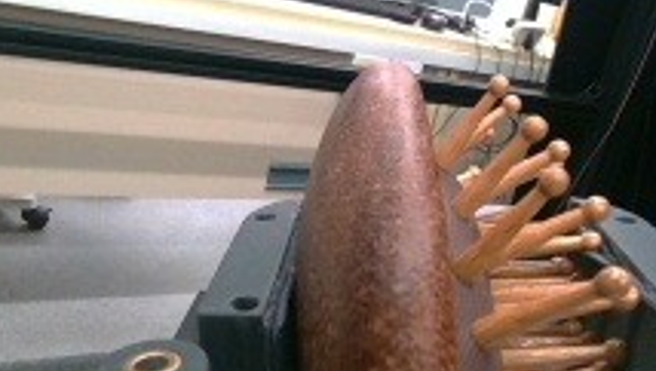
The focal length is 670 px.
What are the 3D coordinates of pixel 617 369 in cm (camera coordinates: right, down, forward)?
(4.1, 2.6, 8.9)

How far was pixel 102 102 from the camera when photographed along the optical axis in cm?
125.6

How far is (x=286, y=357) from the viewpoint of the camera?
8.6 centimetres

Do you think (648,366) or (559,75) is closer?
(648,366)

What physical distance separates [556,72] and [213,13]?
658 mm

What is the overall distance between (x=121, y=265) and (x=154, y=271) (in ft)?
0.275

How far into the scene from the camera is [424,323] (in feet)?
0.236

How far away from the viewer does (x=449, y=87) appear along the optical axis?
3.725 feet

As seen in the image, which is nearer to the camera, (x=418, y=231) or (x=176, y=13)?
(x=418, y=231)

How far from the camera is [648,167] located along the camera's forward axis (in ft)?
4.373

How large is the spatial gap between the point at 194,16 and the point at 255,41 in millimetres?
124

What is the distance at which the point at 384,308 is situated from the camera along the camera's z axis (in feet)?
0.240

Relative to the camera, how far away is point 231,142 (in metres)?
1.388

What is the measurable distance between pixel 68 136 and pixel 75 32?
1.392ft

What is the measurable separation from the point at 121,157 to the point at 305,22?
441 mm

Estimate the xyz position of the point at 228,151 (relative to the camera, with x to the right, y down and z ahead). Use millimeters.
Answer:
(-202, -68, 1396)

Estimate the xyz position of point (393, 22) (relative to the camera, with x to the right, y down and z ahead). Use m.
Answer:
(0.150, -0.362, 1.499)

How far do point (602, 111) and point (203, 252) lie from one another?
107.6 centimetres

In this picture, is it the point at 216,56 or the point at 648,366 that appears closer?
the point at 648,366

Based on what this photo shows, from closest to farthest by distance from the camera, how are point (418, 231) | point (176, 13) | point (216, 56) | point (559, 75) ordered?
point (418, 231) < point (216, 56) < point (176, 13) < point (559, 75)

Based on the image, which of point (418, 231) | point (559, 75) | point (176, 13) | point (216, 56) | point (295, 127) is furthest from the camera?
point (295, 127)

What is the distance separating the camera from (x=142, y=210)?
77.77 inches

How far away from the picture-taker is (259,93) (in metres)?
1.358
